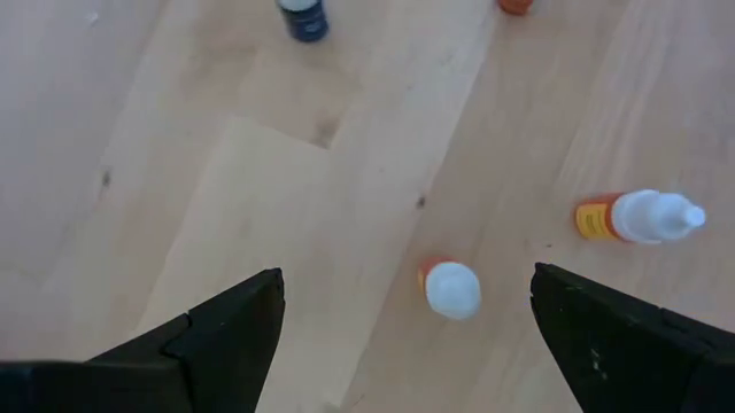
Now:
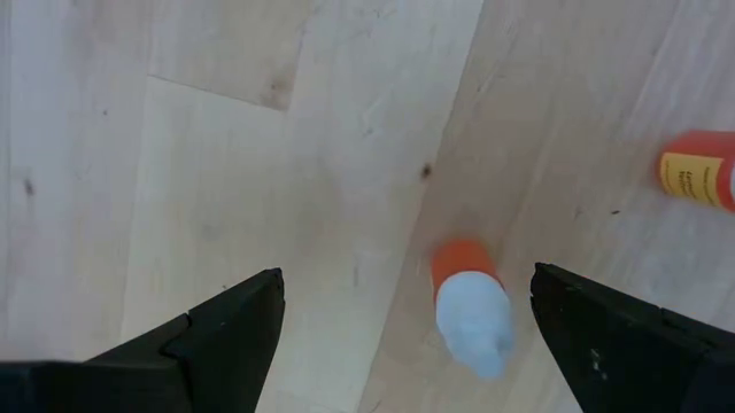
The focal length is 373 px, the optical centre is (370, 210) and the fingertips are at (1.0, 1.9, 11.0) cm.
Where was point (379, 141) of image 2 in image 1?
[390, 177]
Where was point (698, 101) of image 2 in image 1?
[600, 170]
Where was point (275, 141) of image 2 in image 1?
[314, 169]
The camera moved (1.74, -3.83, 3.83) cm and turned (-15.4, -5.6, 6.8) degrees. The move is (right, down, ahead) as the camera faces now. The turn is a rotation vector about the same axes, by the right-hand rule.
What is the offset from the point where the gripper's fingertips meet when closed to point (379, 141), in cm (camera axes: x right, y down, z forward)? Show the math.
In image 1: (390, 177)
Lens distortion: small
Without the rotation = (390, 177) rotated by (15.4, 5.6, -6.8) degrees = (419, 65)
Disparity in y = 65 − 141 = -76 px
Pixels from centre = 65 − 210 = -145 px
Depth = (focal length × move down − pixels from centre × move ahead) / disparity = (373 × (-3.83) − (-145) × 3.83) / (-76) = (-1428.59 − (-555.35)) / (-76) = -873.24 / (-76) = 11.5 cm
Right of the camera = (x − centre x) × depth / focal length = (379 − 370) × 11.5 / 373 = 0.3 cm
Down from the camera = (y − centre y) × depth / focal length = (141 − 210) × 11.5 / 373 = -2.1 cm
From the fingertips = (right, down, depth) − fingertips = (0.3, -2.1, 11.5) − (1.0, 1.9, 11.0) = (-0.7, -4.0, 0.5) cm
Would the fingertips close on that exact spot? no
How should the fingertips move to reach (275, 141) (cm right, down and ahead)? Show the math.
In image 1: (314, 169)
Lens distortion: small
Without the rotation = (314, 169) rotated by (15.4, 5.6, -6.8) degrees = (338, 68)
Disparity in y = 68 − 141 = -73 px
Pixels from centre = 68 − 210 = -142 px
Depth = (focal length × move down − pixels from centre × move ahead) / disparity = (373 × (-3.83) − (-142) × 3.83) / (-73) = (-1428.59 − (-543.86)) / (-73) = -884.73 / (-73) = 12.1 cm
Right of the camera = (x − centre x) × depth / focal length = (275 − 370) × 12.1 / 373 = -3.1 cm
Down from the camera = (y − centre y) × depth / focal length = (141 − 210) × 12.1 / 373 = -2.2 cm
From the fingertips = (right, down, depth) − fingertips = (-3.1, -2.2, 12.1) − (1.0, 1.9, 11.0) = (-4.1, -4.1, 1.1) cm
Would the fingertips close on that exact spot? no
